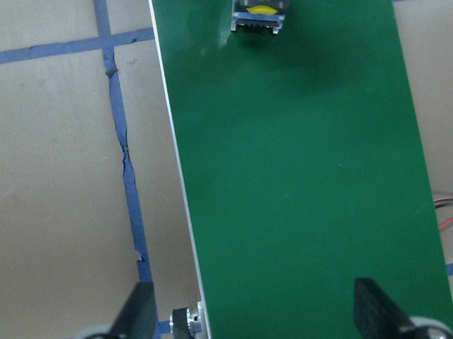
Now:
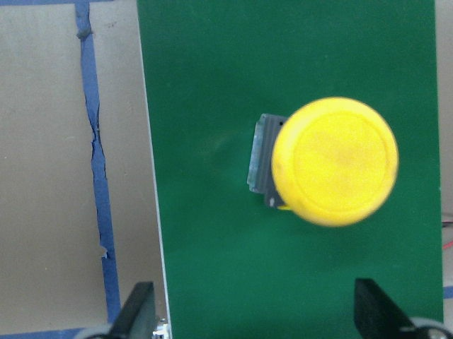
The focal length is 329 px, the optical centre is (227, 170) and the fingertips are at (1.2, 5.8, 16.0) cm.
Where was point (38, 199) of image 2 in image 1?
[79, 214]
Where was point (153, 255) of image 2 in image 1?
[183, 255]
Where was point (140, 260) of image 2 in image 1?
[171, 260]
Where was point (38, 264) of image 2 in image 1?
[82, 272]
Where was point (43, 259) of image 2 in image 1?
[86, 268]
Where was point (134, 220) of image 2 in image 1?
[163, 225]
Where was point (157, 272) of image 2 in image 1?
[187, 271]
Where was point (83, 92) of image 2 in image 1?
[112, 119]
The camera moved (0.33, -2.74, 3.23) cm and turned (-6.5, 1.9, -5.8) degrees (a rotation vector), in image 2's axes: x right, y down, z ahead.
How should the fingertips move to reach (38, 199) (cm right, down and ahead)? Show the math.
Match in image 1: (79, 214)
Lens distortion: small
Corrected for the turn = (79, 214) rotated by (6.5, -1.9, 5.8) degrees = (65, 161)
Shift in y = 161 - 199 = -38 px
Pixels from centre = 161 - 170 = -9 px
Depth = (focal length * move down - pixels from centre * move ahead) / shift = (329 * (-2.74) - (-9) * 3.23) / (-38) = (-901.46 - (-29.07)) / (-38) = -872.39 / (-38) = 23.0 cm
Right of the camera = (x - centre x) * depth / focal length = (38 - 227) * 23.0 / 329 = -13.2 cm
Down from the camera = (y - centre y) * depth / focal length = (199 - 170) * 23.0 / 329 = 2.0 cm
Offset = (right, down, depth) - fingertips = (-13.2, 2.0, 23.0) - (1.2, 5.8, 16.0) = (-14.4, -3.8, 7.0) cm
Between the fingers? no
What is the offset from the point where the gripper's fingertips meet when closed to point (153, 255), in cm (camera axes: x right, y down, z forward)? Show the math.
Match in image 1: (183, 255)
Lens distortion: small
Corrected for the turn = (183, 255) rotated by (6.5, -1.9, 5.8) degrees = (167, 211)
Shift in y = 211 - 255 = -44 px
Pixels from centre = 211 - 170 = 41 px
Depth = (focal length * move down - pixels from centre * move ahead) / shift = (329 * (-2.74) - 41 * 3.23) / (-44) = (-901.46 - 132.43) / (-44) = -1033.89 / (-44) = 23.5 cm
Right of the camera = (x - centre x) * depth / focal length = (153 - 227) * 23.5 / 329 = -5.3 cm
Down from the camera = (y - centre y) * depth / focal length = (255 - 170) * 23.5 / 329 = 6.1 cm
Offset = (right, down, depth) - fingertips = (-5.3, 6.1, 23.5) - (1.2, 5.8, 16.0) = (-6.5, 0.3, 7.5) cm
Between the fingers? no
